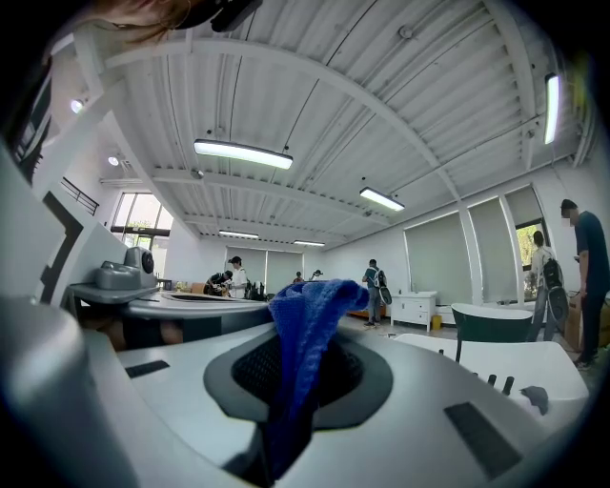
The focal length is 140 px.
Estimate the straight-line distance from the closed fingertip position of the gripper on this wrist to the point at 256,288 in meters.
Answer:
5.530

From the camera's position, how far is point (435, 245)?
109.04 inches

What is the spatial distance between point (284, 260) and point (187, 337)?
536.2 centimetres

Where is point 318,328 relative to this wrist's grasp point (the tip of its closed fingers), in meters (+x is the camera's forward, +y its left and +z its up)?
(-0.035, -0.016, 0.013)

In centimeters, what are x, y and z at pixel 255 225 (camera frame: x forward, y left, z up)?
(418.5, 137.8, 80.5)

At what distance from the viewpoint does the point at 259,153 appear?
1448 mm

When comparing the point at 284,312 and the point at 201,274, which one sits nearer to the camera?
the point at 284,312

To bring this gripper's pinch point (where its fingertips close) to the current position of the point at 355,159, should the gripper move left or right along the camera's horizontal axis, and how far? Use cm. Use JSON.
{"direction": "right", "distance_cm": 80.9}

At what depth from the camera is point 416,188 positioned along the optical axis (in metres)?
2.330

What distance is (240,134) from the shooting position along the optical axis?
1.476 metres

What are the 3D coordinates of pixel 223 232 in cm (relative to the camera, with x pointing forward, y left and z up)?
(400.5, 234.6, 60.7)

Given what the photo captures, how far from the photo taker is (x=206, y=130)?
1302 mm

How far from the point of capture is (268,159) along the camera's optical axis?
5.077 ft

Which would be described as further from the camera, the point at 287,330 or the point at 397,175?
the point at 397,175

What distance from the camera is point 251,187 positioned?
7.441ft

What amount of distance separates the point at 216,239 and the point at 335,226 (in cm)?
423.8

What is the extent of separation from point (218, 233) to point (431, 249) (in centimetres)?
653.6

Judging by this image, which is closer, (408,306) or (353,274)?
(408,306)

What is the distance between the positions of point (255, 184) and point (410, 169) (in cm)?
265.2

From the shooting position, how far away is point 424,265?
2.966 m

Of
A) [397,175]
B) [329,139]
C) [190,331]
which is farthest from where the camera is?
[397,175]

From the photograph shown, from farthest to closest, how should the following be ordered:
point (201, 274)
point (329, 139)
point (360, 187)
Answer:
point (201, 274) → point (360, 187) → point (329, 139)

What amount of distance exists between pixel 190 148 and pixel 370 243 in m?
5.000

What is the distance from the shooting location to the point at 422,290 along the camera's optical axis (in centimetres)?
293.0

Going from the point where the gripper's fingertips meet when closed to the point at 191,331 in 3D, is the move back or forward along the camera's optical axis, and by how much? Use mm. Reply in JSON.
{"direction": "back", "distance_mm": 42}

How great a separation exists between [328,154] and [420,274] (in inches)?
137.54

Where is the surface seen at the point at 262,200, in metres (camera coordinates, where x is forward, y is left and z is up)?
(3.052, 0.874, 1.149)
